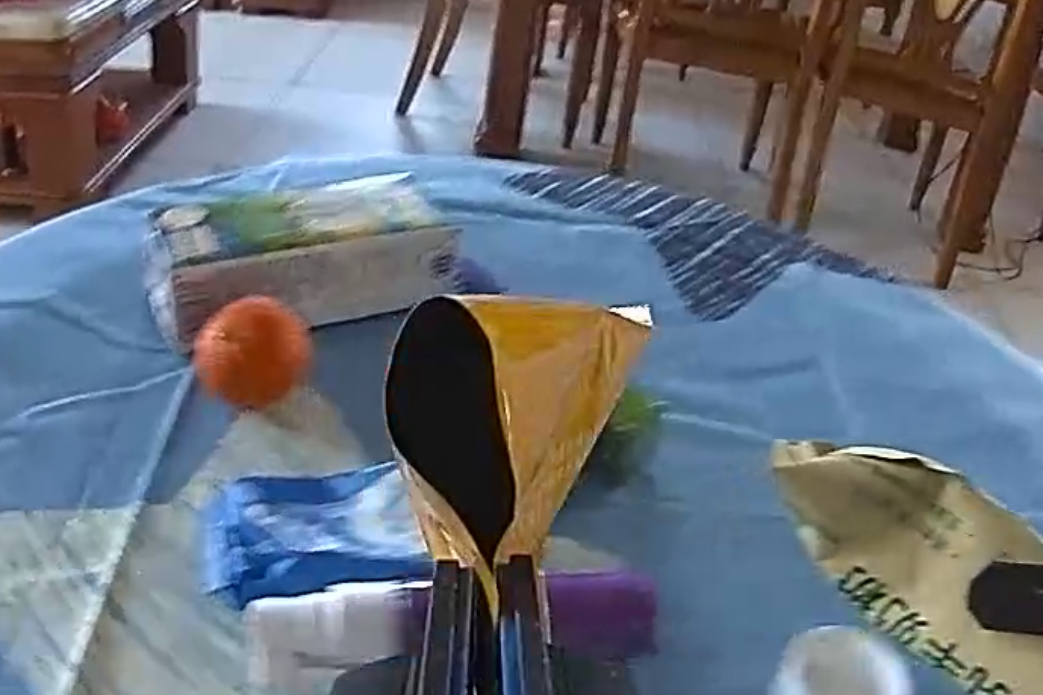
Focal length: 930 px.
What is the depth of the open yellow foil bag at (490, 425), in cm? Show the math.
Actual size: about 3.2 cm
Edge pixels: (386, 374), (582, 470)
Size in the image = sqrt((582 - 386)^2 + (470 - 374)^2) = 218 px
Depth = focal length * actual size / size in the image = 930 * 3.2 / 218 = 13.7 cm
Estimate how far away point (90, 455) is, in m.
0.300
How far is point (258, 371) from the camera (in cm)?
32.0
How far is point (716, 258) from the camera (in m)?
0.447
